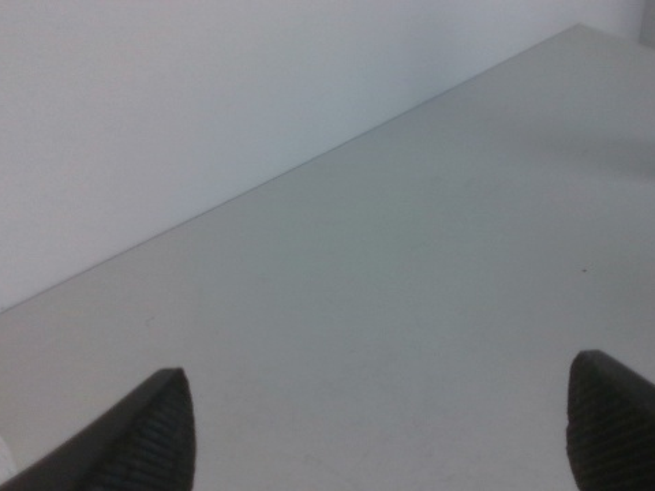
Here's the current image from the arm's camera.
Prompt: Ranking pixel [632, 401] and pixel [508, 102] by distance from the camera, which comes out farther?
Response: Pixel [508, 102].

Prompt: Ranking pixel [295, 176] and pixel [486, 323] by distance from the camera, which comes out farther?
Response: Pixel [295, 176].

Prompt: Ranking pixel [127, 288] and pixel [506, 97] by distance from the camera, which comes out farther?
Response: Pixel [506, 97].

